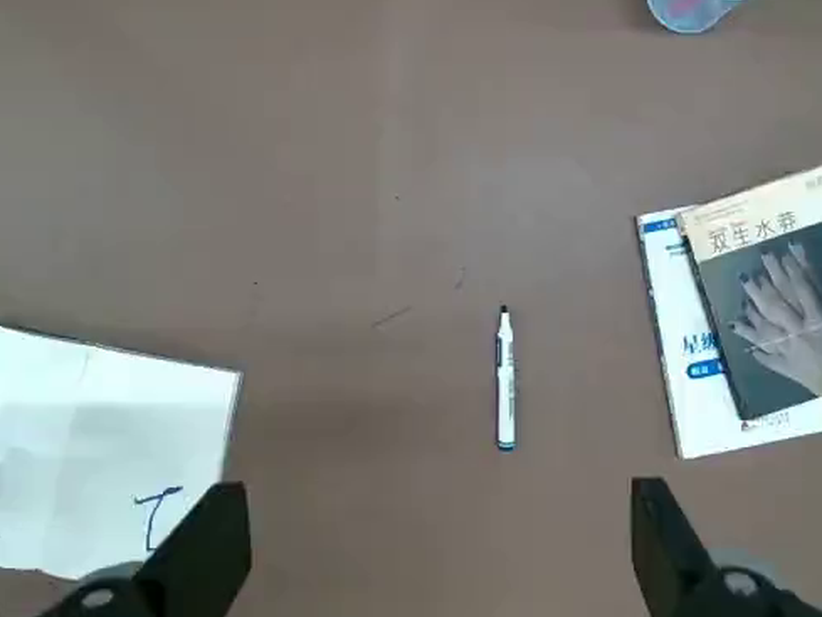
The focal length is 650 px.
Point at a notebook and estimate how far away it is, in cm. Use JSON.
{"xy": [88, 446], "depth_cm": 59.4}
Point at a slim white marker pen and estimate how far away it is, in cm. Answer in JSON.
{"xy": [506, 365], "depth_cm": 61.8}
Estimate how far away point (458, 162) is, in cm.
62.5
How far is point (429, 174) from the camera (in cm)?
62.4
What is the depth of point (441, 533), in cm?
62.0
